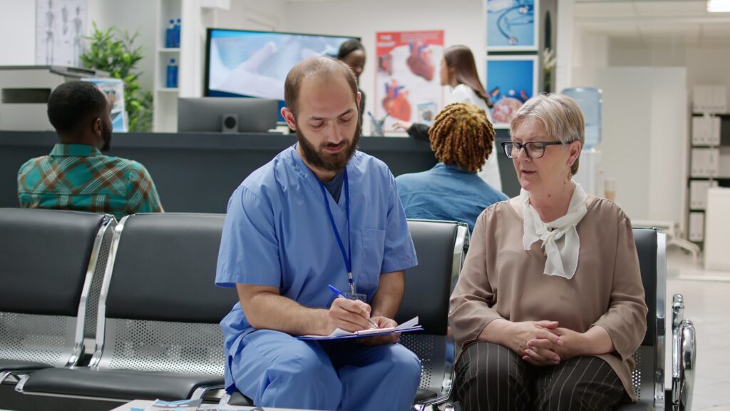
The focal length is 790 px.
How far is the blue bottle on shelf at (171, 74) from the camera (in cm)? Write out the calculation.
Edge pixels: (172, 57), (171, 88)
Real size ≈ 30.3 cm
Size in pixels = √((172 − 171)² + (88 − 57)²) = 31 px
Depth = focal length × real size ÷ size in pixels = 790 × 30.3 ÷ 31 = 772.2 cm
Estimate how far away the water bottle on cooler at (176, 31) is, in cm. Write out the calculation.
Edge pixels: (176, 18), (175, 48)
Real size ≈ 29.8 cm
Size in pixels = √((176 − 175)² + (48 − 18)²) = 30 px
Depth = focal length × real size ÷ size in pixels = 790 × 29.8 ÷ 30 = 784.7 cm
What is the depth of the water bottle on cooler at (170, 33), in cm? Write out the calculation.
Edge pixels: (169, 18), (169, 48)
Real size ≈ 29.1 cm
Size in pixels = 48 − 18 = 30 px
Depth = focal length × real size ÷ size in pixels = 790 × 29.1 ÷ 30 = 766.3 cm
